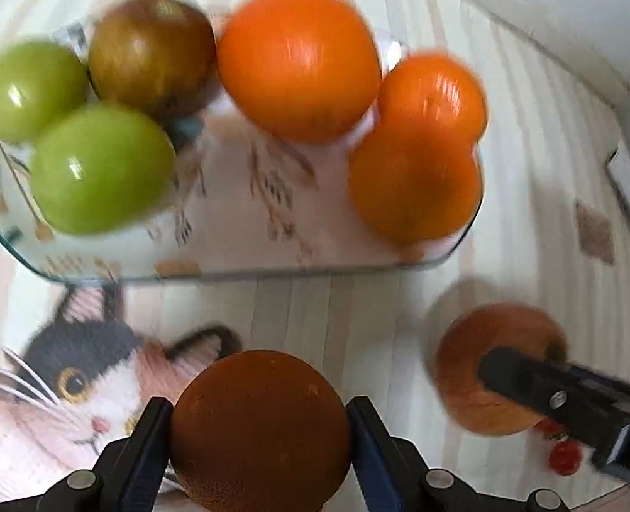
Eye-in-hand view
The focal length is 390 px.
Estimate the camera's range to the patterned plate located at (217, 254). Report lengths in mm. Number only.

181

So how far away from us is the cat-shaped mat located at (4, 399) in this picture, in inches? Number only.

5.4

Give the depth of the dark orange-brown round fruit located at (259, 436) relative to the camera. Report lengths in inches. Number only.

3.5

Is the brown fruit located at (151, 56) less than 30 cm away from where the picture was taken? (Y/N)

Y

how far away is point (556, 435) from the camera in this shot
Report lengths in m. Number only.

0.245

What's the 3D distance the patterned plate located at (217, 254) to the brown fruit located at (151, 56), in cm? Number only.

9.7

